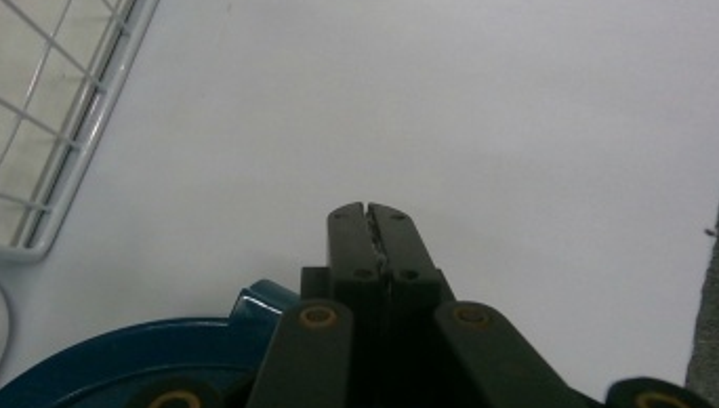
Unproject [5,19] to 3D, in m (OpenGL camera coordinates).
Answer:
(-0.137, 0.071, -0.169)

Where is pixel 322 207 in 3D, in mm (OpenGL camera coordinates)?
(-14, -1, -171)

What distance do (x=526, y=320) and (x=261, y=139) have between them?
11.8cm

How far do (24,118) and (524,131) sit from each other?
18.7cm

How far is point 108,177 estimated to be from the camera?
0.17 meters

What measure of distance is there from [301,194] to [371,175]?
27 mm

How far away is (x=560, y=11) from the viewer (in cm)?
19.0

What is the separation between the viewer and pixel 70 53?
0.548 ft

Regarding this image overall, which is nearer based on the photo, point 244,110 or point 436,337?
point 436,337

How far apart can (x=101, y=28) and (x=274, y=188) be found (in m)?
0.09

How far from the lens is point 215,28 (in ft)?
0.61

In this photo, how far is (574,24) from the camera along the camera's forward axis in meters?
0.19

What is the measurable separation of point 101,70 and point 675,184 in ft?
0.72

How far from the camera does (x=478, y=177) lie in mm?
175

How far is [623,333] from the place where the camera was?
0.17 meters

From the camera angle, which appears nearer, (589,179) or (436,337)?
(436,337)

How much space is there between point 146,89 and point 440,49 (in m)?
0.12

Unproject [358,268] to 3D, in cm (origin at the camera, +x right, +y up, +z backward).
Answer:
(0.0, -1.2, -8.4)

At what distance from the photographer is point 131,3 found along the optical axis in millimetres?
175

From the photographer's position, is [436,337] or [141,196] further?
[141,196]

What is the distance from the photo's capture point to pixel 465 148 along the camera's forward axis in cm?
17.8
